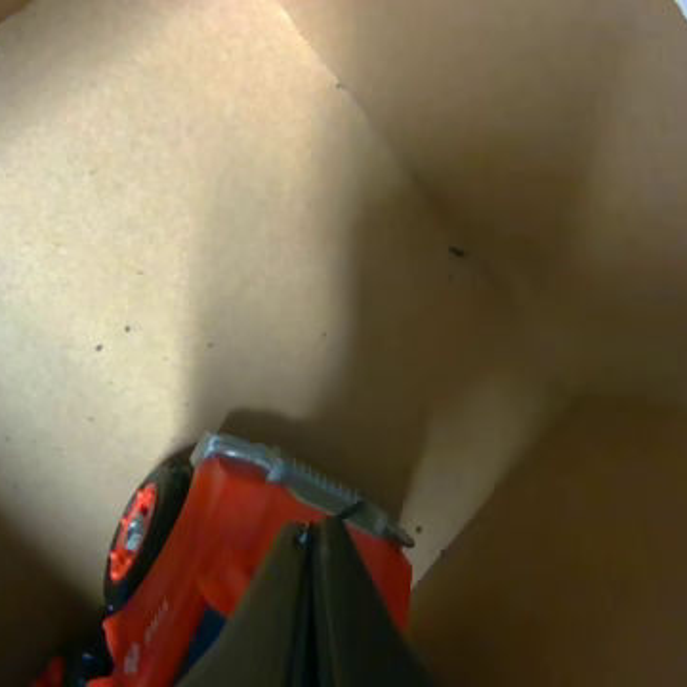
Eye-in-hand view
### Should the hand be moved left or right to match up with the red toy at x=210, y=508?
Left.

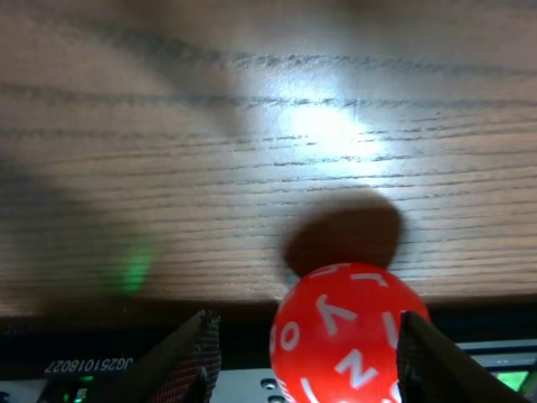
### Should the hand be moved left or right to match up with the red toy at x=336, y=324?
Right.

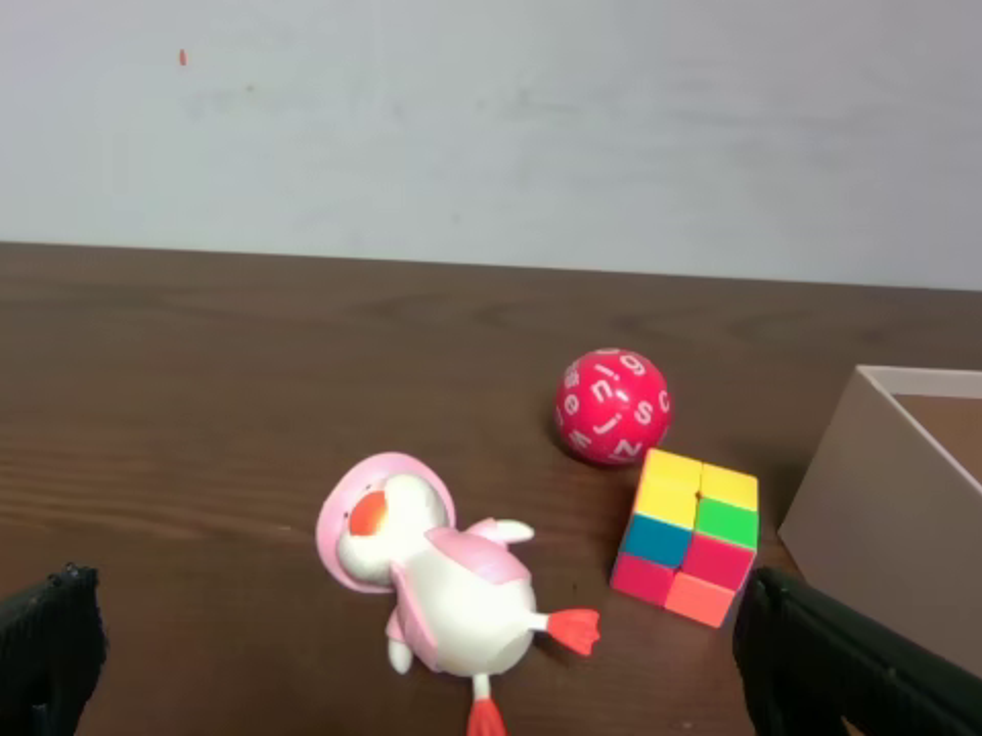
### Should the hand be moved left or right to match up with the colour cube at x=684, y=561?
Right.

